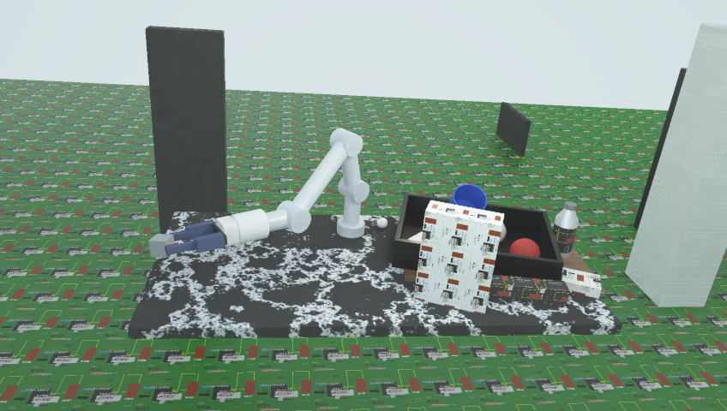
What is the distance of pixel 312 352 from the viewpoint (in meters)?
2.22

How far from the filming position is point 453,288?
1283 millimetres

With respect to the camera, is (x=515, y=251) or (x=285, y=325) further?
(x=515, y=251)

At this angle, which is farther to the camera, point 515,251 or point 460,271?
point 515,251

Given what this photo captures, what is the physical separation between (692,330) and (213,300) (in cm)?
219.9

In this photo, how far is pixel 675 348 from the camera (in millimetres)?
2421

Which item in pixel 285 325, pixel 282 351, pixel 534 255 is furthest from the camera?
pixel 282 351

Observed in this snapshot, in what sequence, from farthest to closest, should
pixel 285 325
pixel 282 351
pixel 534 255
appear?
pixel 282 351
pixel 534 255
pixel 285 325

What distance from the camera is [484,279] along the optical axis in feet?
4.11

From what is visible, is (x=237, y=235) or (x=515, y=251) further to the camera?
(x=515, y=251)

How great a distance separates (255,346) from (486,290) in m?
1.23

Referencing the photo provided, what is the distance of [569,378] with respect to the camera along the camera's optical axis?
7.192 ft

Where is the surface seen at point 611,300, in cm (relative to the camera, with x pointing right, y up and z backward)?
(115.0, -44.3, -271.6)

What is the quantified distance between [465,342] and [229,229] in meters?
1.39

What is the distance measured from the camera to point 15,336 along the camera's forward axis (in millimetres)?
2168

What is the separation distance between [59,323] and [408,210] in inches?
58.44

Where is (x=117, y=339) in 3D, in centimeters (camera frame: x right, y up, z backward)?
(-92.0, -50.3, -219.6)

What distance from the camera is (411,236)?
159.3 centimetres

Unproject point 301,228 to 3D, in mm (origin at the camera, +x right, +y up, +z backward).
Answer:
(-141, -52, -1334)

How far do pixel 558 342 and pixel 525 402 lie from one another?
427mm

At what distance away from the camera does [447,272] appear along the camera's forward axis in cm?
127.1

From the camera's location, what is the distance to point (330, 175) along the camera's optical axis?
139.7cm

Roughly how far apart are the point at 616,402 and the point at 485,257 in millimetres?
1232
